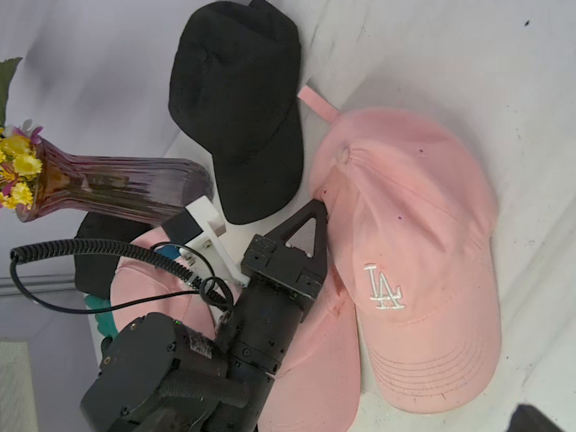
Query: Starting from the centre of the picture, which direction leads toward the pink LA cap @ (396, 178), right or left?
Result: right
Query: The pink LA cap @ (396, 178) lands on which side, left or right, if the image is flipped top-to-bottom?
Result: right
